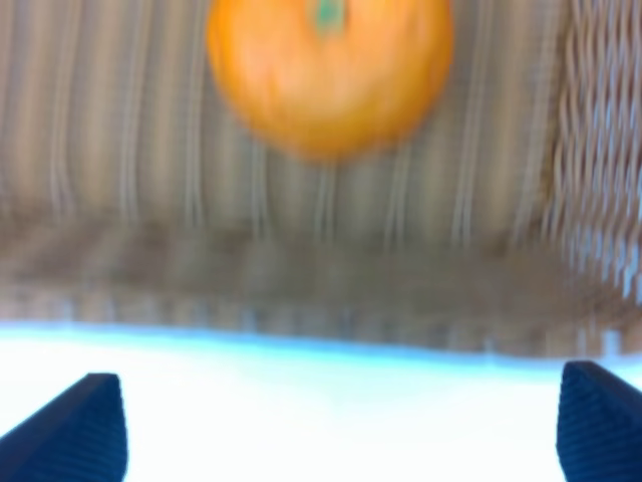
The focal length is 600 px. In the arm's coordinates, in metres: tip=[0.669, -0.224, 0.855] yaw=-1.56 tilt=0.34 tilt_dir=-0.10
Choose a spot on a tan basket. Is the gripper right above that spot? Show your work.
Tan basket: pixel (485, 236)
Going straight down, the gripper lands at: (326, 339)
Offset right in the picture ≈ 0.067 m
Offset up in the picture ≈ 0.026 m
Picture right, in the arm's axes = (cos(yaw), sin(yaw)) = (cos(-1.56), sin(-1.56)) = (0.011, -1.000)
Picture up, in the arm's axes = (-sin(yaw), cos(yaw)) = (1.000, 0.011)
Move = offset right * picture right + offset up * picture up = 0.067 * (0.011, -1.000) + 0.026 * (1.000, 0.011) = (0.027, -0.067) m
Goal = tip + move = (0.669, -0.224) + (0.027, -0.067) = (0.696, -0.291) m
Length of the move = sqrt(0.027^2 + (-0.067)^2) = 0.072 m
Lined up (within 0.02 m)? 0.072 >= 0.02, so no
